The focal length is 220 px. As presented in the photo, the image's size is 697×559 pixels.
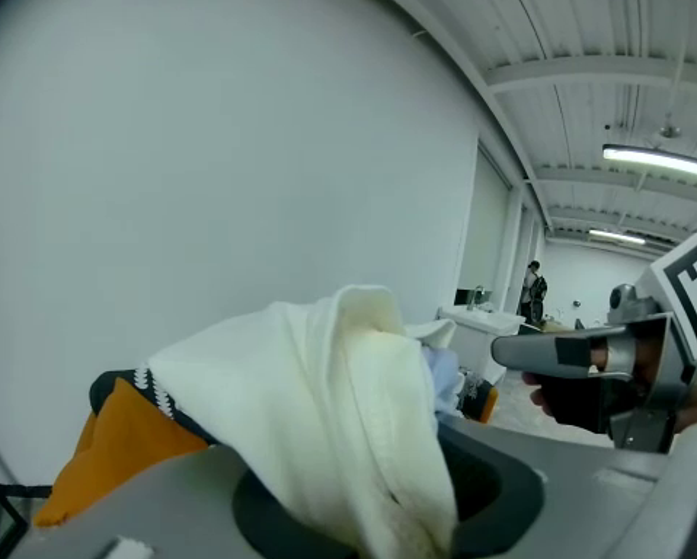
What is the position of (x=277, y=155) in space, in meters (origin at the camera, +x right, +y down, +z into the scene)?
(-0.285, -0.481, 0.818)

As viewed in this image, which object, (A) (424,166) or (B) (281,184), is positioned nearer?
(B) (281,184)

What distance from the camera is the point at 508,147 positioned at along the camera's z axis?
6.853ft

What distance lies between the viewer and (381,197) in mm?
1122

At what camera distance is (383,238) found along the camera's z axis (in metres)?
1.16

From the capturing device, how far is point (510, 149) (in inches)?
83.58

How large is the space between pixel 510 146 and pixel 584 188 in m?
1.73

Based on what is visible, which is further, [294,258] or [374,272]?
[374,272]

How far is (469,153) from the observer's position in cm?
156.9

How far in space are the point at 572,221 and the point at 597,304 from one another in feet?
6.78

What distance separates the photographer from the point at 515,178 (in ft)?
7.86

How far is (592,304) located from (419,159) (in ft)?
18.42

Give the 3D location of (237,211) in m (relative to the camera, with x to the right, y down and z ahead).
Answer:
(-0.396, -0.244, 0.769)

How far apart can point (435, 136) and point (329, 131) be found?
830 mm

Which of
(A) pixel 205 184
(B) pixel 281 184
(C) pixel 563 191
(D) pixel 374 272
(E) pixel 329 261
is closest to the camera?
(A) pixel 205 184

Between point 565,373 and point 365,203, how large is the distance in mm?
1071

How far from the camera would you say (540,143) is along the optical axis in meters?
1.87

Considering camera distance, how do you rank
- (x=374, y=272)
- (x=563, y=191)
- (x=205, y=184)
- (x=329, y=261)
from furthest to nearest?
(x=563, y=191) > (x=374, y=272) > (x=329, y=261) > (x=205, y=184)

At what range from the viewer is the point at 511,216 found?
8.785ft

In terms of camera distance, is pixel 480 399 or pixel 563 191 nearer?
pixel 480 399

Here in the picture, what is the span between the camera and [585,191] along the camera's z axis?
7.417ft

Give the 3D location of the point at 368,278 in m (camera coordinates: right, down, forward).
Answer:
(0.103, -0.005, 1.130)

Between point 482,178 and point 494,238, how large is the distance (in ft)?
2.73
